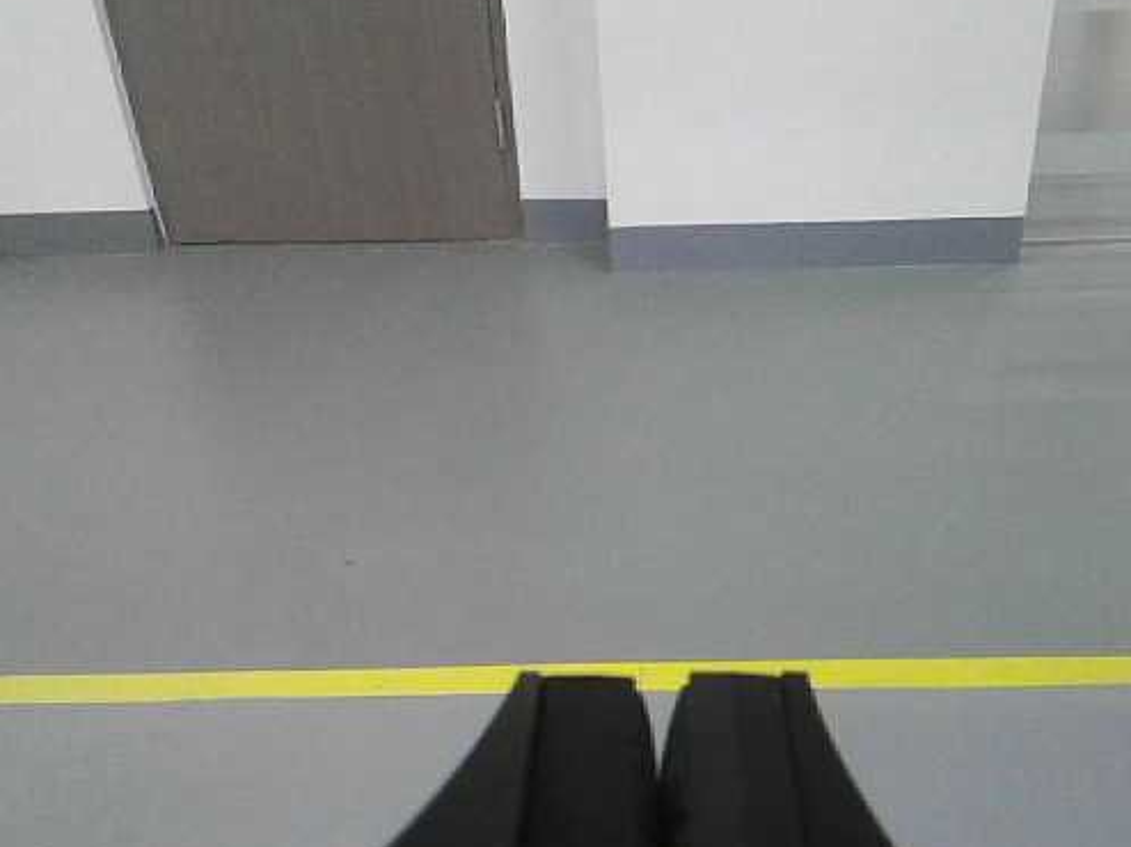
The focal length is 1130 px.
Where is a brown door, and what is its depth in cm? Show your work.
Position in the image: (307, 101)
Edge pixels: (129, 104), (511, 104)
Size in the image = 511 - 129 = 382 px
Actual size ~ 93.0 cm
Depth = focal length * actual size / size in the image = 1130 * 93.0 / 382 = 275.1 cm
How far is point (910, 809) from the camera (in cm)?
125.4
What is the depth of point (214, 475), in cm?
195.0
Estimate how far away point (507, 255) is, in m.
2.821
